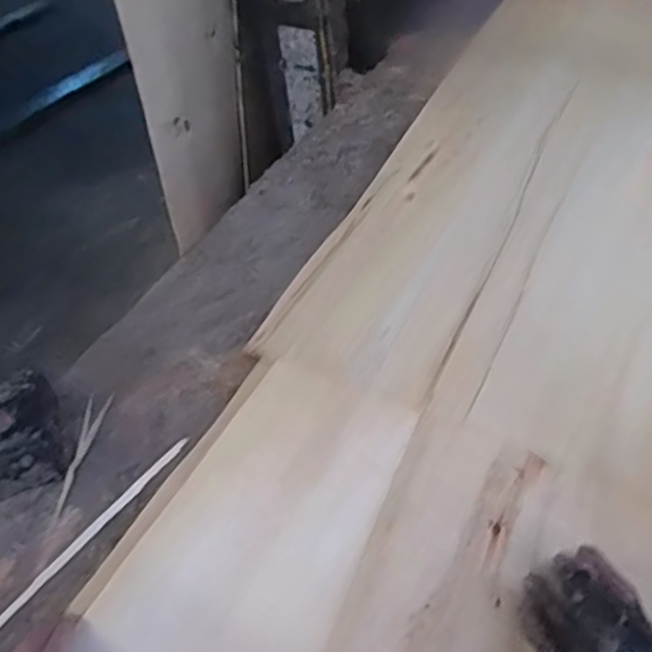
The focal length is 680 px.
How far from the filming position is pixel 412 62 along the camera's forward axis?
48.64 inches

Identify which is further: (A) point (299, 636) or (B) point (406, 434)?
(B) point (406, 434)

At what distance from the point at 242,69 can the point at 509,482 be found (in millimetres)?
1041

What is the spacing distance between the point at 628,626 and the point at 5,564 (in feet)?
1.718

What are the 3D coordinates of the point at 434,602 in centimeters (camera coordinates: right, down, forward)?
(8.7, 21.8, 54.8)

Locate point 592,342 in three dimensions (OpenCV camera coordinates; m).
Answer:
(0.275, 0.017, 0.682)

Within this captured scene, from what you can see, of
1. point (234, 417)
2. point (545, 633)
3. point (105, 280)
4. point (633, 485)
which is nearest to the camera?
point (545, 633)

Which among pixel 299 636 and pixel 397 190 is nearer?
pixel 299 636

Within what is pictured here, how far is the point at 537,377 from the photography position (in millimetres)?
659

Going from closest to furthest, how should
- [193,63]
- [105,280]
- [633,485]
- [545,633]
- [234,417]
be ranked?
[545,633], [633,485], [234,417], [193,63], [105,280]

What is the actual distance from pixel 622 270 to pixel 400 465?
34.2cm

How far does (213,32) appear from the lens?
1218 mm

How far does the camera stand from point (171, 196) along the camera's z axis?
1337mm

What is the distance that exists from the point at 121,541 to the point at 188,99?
87.9cm

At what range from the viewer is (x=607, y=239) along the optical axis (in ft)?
2.510

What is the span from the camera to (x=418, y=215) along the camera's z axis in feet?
2.764

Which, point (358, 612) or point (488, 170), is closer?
point (358, 612)

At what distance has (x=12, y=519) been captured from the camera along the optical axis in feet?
2.204

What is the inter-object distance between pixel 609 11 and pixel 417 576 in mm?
1044

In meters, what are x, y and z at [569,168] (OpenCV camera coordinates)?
(0.316, -0.205, 0.847)

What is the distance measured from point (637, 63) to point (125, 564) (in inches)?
38.54

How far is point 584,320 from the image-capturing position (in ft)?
2.286

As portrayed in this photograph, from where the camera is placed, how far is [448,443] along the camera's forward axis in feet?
2.059
